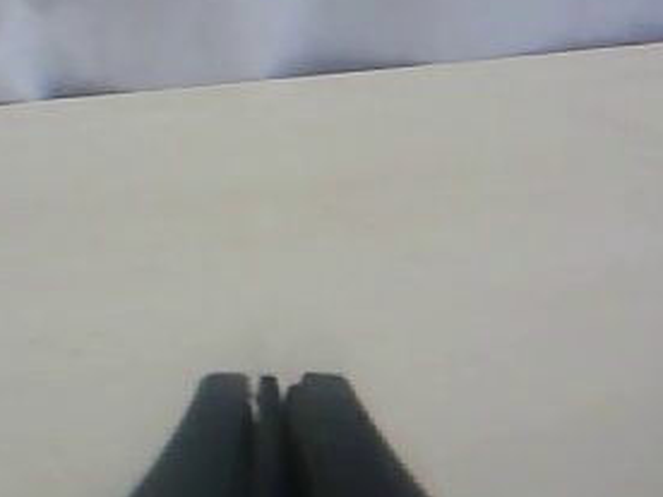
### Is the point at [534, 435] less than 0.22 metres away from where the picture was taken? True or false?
false

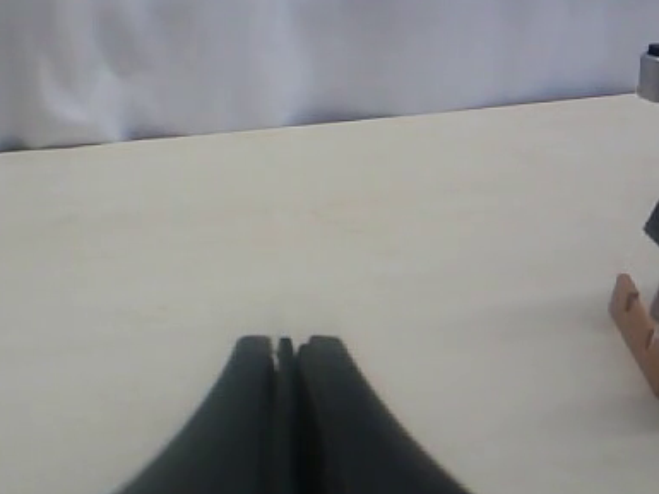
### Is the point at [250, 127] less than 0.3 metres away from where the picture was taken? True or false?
false

